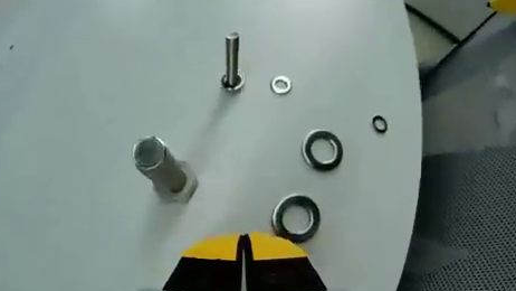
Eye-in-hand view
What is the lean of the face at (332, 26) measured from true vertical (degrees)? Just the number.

90

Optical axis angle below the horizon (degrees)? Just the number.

67

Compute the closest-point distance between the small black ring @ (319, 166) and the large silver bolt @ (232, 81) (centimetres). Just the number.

7.1

